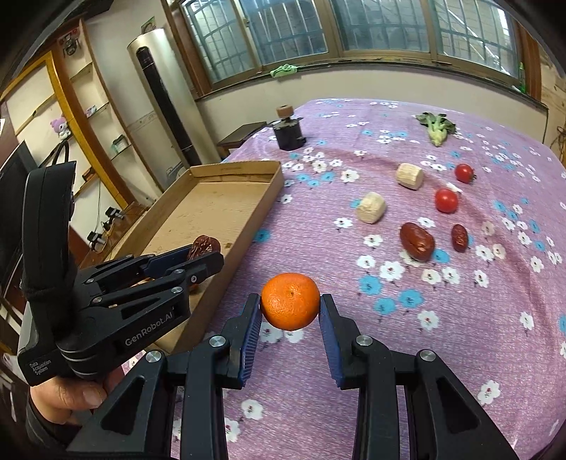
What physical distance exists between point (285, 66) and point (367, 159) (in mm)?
1306

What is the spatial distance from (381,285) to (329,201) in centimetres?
14.0

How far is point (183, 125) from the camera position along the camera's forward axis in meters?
1.50

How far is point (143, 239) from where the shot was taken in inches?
12.08

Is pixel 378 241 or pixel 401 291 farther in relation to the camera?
pixel 378 241

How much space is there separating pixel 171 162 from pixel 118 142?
0.64 m

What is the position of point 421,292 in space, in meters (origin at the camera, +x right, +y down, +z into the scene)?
(0.122, 0.045, 0.171)

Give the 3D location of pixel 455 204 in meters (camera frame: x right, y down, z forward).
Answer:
(0.201, -0.048, 0.204)

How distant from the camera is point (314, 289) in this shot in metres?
0.12

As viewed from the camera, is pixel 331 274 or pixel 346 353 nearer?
pixel 346 353

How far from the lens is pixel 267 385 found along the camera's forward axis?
154mm

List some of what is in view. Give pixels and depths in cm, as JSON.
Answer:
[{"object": "round mandarin", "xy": [291, 301], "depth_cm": 10.8}]

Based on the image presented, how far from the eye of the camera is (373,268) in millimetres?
203

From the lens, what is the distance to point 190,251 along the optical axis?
17.5 cm

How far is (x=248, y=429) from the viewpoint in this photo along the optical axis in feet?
0.42

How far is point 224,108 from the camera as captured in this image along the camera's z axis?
162.4cm

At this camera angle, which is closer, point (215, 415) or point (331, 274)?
point (215, 415)

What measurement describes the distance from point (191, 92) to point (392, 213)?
2.12m
